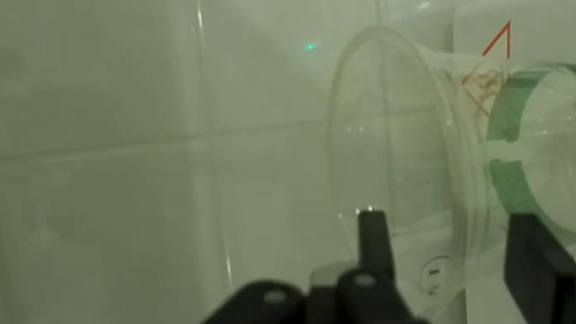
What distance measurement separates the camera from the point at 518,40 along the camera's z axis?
11.12 inches

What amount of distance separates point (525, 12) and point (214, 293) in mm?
220

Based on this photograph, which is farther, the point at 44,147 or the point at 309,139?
the point at 309,139

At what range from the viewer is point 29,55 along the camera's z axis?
1.020ft

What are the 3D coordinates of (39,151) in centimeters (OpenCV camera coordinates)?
(-12.3, -0.5, 31.4)

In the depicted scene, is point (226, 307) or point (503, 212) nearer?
point (226, 307)

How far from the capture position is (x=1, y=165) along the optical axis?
31.0cm

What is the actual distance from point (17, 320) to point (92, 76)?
12.8cm

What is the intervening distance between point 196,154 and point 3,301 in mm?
120

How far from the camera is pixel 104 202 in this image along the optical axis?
0.32 metres

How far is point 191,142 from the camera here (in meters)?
0.34

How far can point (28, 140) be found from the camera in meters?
0.31

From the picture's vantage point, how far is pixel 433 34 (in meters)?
0.38

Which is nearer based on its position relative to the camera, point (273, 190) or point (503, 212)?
point (503, 212)

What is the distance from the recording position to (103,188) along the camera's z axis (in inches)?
12.74

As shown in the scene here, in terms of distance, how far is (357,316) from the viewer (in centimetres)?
10.9

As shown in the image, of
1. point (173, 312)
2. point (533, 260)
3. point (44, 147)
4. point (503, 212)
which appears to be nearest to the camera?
point (533, 260)

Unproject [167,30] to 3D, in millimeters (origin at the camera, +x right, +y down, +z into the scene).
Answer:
(-63, -69, 329)

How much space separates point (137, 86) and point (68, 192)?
0.07 meters

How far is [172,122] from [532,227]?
0.733 feet

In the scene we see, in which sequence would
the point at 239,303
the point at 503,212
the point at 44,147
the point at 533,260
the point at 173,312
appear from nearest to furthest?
the point at 239,303
the point at 533,260
the point at 503,212
the point at 44,147
the point at 173,312

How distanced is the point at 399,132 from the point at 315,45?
0.07 meters

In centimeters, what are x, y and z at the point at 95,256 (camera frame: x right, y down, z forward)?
(-10.0, 5.0, 32.5)
